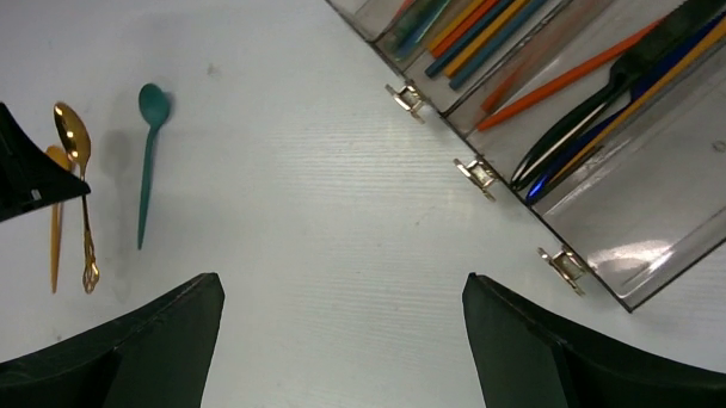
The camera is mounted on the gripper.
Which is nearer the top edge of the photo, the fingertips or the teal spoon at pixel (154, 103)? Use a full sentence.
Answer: The teal spoon at pixel (154, 103) is nearer the top of the photo than the fingertips.
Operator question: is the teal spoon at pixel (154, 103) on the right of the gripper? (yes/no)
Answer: No
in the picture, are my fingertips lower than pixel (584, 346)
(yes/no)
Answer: No.
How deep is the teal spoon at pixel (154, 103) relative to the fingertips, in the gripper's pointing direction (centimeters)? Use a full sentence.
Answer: Depth-wise, along the approach, the teal spoon at pixel (154, 103) lies in front of the fingers by 33.1 centimeters.
